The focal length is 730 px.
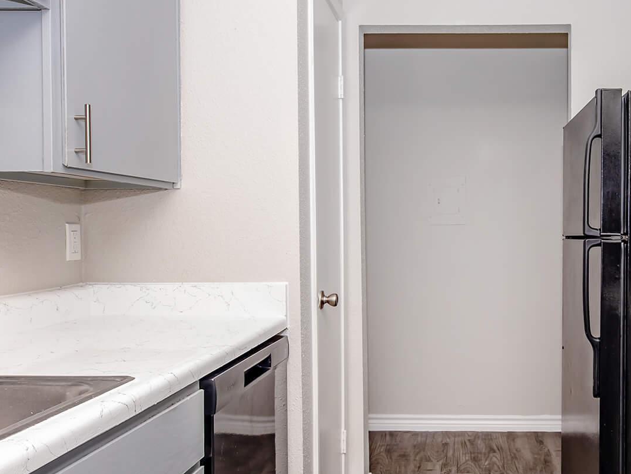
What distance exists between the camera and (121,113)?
202 centimetres

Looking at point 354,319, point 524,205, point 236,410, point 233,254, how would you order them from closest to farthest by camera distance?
point 236,410, point 233,254, point 354,319, point 524,205

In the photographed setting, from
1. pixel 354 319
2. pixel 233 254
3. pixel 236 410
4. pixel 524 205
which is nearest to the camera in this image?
pixel 236 410

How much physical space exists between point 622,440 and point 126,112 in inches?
66.1

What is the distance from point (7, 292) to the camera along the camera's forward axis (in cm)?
208

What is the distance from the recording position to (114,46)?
1993mm

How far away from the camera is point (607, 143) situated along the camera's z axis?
2.11 metres

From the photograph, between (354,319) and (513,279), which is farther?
(513,279)

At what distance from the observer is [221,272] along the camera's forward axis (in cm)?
231

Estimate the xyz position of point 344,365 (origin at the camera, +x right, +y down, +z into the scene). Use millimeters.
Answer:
(125, 523, 2976)

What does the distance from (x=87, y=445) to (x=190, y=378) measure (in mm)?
355

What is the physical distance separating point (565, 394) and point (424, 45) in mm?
2218

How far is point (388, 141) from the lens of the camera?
416 centimetres

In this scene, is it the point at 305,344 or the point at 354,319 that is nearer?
the point at 305,344

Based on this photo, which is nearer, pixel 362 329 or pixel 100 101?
pixel 100 101

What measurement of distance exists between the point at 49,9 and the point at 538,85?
2889 millimetres

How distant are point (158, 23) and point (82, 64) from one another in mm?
435

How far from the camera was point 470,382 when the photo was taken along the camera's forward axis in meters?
4.08

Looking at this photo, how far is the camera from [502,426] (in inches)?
158

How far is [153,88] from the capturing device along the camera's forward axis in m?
2.19

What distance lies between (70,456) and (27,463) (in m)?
0.14

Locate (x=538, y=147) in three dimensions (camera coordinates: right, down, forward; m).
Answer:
(1.26, -0.51, 3.96)

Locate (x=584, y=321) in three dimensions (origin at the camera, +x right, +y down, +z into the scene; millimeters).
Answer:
(884, 277, 2269)
